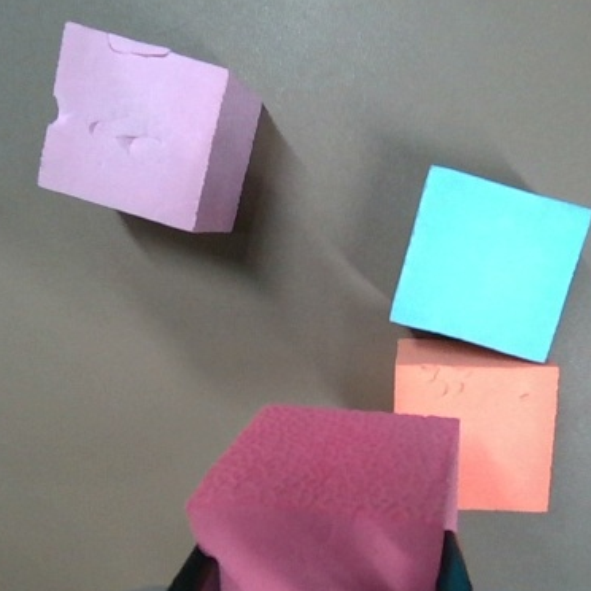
Q1. If you're looking at the pale pink block at [145, 127] in the image and want to look at the deep pink block at [329, 556] next, which way do you shift your gaze, left or right?
A1. right

Q2. If the image were rotated 180 degrees, which side of the blue block at [491, 264] would the deep pink block at [329, 556] be on, left or right?
A2. right

Q3. Moving from the pale pink block at [145, 127] to the orange block at [475, 434], does the horizontal pixel coordinate increase?
A3. yes

Q4. With view-space z negative in front of the camera, would the orange block at [475, 434] or the deep pink block at [329, 556] have a z of greater magnitude? Answer the deep pink block at [329, 556] or the orange block at [475, 434].
A4. the orange block

Q5. If a background remover erased everything farther away than the nearer of the blue block at [491, 264] and the deep pink block at [329, 556], would the blue block at [491, 264] be erased?
A5. yes

